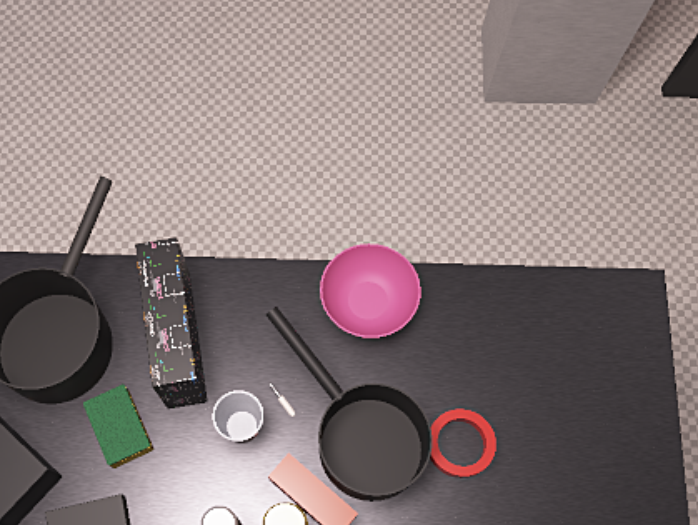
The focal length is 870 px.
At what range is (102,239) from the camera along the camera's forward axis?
2.435 meters

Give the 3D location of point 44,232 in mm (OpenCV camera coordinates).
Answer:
(-872, -87, 2435)

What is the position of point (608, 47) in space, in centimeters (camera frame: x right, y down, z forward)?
(67.3, -55.8, 240.4)

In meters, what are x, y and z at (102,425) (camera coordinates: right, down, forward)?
(-0.390, 0.258, 1.338)

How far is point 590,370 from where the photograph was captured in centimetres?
145.2

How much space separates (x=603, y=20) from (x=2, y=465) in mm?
1800

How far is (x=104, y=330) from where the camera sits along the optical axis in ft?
4.469

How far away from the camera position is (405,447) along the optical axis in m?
1.386

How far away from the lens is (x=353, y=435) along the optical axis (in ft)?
4.557

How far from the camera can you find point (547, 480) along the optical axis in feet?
4.533

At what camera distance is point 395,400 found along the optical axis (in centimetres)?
138.0

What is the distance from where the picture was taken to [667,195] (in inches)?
100.69

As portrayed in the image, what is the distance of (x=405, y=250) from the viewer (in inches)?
96.91
